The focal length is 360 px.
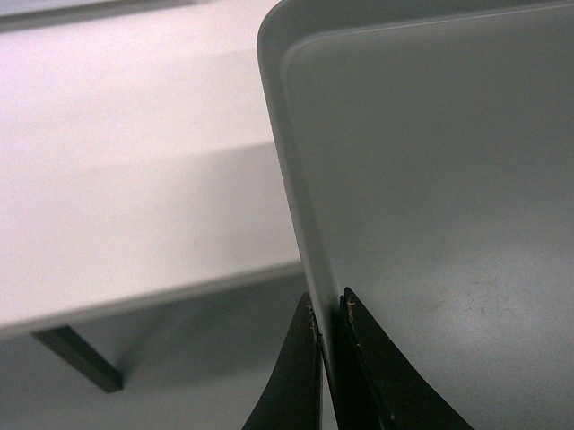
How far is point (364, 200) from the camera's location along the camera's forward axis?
12.0 centimetres

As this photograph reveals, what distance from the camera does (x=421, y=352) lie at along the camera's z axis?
9.7cm

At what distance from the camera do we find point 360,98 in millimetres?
142

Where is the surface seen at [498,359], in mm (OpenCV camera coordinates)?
(57, 39, 96)

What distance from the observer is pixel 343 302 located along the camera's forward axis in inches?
3.41

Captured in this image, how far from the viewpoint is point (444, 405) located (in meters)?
0.061

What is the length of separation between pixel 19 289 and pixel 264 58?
21.0cm

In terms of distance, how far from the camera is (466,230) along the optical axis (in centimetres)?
11.3

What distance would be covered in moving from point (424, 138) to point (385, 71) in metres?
0.038

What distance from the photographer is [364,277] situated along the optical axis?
107 mm

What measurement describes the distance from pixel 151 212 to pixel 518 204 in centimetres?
19.4

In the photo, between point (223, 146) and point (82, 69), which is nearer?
point (223, 146)

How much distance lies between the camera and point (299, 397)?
0.063m

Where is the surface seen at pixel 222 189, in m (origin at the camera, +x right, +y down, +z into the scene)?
(-0.042, -0.019, 0.227)

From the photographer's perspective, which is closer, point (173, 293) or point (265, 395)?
point (265, 395)

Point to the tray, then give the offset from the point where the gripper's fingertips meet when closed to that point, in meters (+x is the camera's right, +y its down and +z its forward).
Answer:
(430, 196), offset (0.038, -0.030, 0.019)

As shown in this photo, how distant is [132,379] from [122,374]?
2.7 cm

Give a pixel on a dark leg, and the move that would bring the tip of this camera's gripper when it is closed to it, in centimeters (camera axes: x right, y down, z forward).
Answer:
(81,358), offset (-42.3, 25.7, 61.2)

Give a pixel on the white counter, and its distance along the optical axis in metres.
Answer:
[126, 179], 0.231 metres

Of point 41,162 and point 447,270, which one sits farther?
point 41,162
